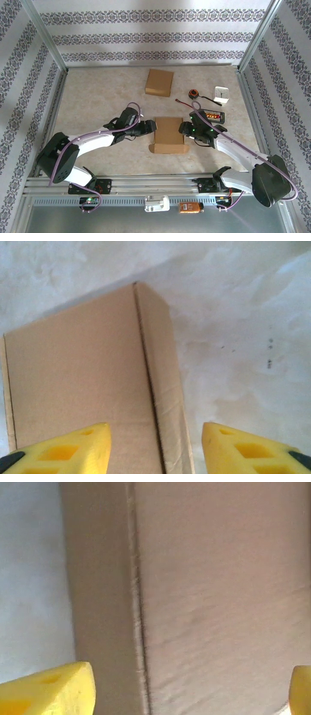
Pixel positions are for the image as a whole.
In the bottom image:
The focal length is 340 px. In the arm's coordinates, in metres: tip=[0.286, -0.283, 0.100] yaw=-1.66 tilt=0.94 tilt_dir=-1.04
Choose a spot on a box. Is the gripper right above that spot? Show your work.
Box: at (213, 590)
Spot straight below the gripper: (53, 638)
Gap right in the image ≈ 0.048 m
Gap up in the image ≈ 0.022 m
Image right, in the arm's axes = (cos(yaw), sin(yaw)) = (cos(-1.66), sin(-1.66)) = (-0.089, -0.996)
Image up, in the arm's axes = (-sin(yaw), cos(yaw)) = (0.996, -0.089)
Move = gap right * image right + gap up * image up = 0.048 * (-0.089, -0.996) + 0.022 * (0.996, -0.089) = (0.018, -0.050) m
New position = tip + move = (0.286, -0.283) + (0.018, -0.050) = (0.304, -0.333) m
Length of the move = sqrt(0.018^2 + (-0.050)^2) = 0.053 m
Lined up (within 0.02 m)? 0.053 >= 0.02, so no
